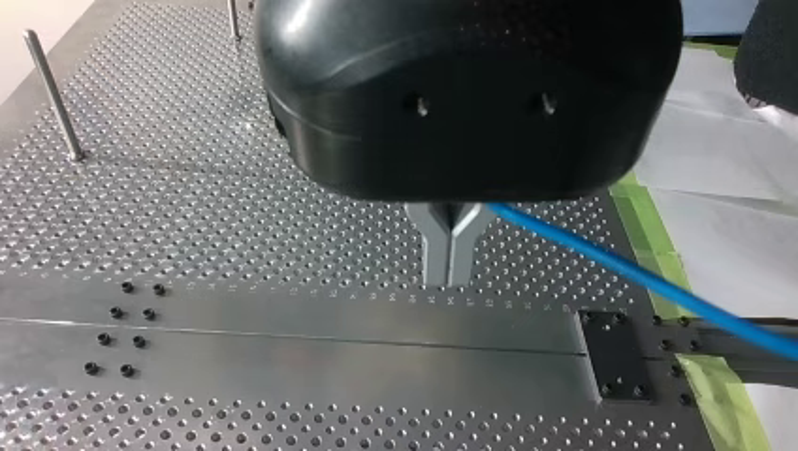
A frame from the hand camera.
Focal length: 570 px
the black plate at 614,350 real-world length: 9.5cm
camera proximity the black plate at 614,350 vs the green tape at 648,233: the black plate
